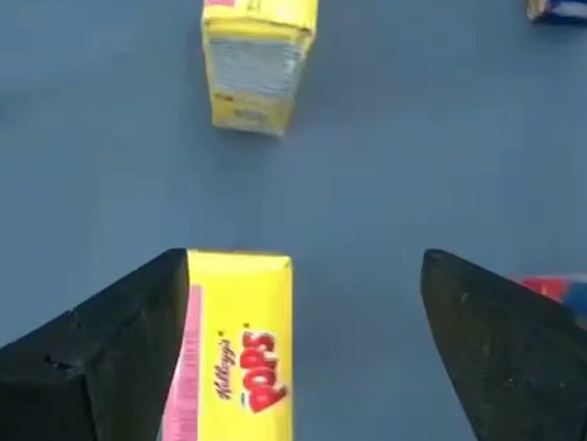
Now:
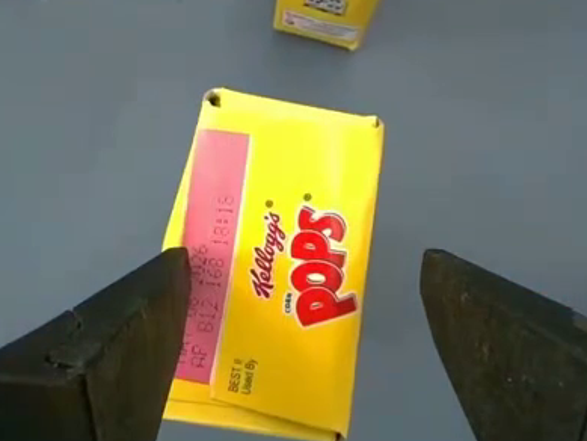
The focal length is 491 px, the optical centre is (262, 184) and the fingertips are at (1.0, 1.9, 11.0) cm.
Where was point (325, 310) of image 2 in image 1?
[267, 400]
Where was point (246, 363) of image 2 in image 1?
out of view
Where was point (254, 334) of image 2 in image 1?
[221, 426]
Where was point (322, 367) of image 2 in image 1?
[270, 439]
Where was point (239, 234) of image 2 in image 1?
[202, 358]
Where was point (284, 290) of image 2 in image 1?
[238, 392]
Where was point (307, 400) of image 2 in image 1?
out of view
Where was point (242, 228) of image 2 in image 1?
[203, 353]
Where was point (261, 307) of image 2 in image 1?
[225, 406]
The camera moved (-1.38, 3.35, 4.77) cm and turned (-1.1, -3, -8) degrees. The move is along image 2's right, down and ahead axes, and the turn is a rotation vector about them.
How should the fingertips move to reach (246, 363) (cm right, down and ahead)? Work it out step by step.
Same point in image 1: out of view, so can't triangulate
Depth ≈ 9.9 cm
Right of the camera = (x - centre x) · depth / focal length = (246 - 262) · 9.9 / 491 = -0.3 cm
Down from the camera = (y - centre y) · depth / focal length = (363 - 184) · 9.9 / 491 = 3.6 cm
Offset = (right, down, depth) - fingertips = (-0.3, 3.6, 9.9) - (1.0, 1.9, 11.0) = (-1.3, 1.7, -1.1) cm
Between the fingers? maybe
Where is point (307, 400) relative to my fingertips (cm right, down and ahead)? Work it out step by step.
Same point in image 1: out of view, so can't triangulate
Depth ≈ 9.6 cm
Right of the camera = (x - centre x) · depth / focal length = (307 - 262) · 9.6 / 491 = 0.9 cm
Down from the camera = (y - centre y) · depth / focal length = (400 - 184) · 9.6 / 491 = 4.2 cm
Offset = (right, down, depth) - fingertips = (0.9, 4.2, 9.6) - (1.0, 1.9, 11.0) = (-0.1, 2.3, -1.4) cm
Between the fingers? maybe
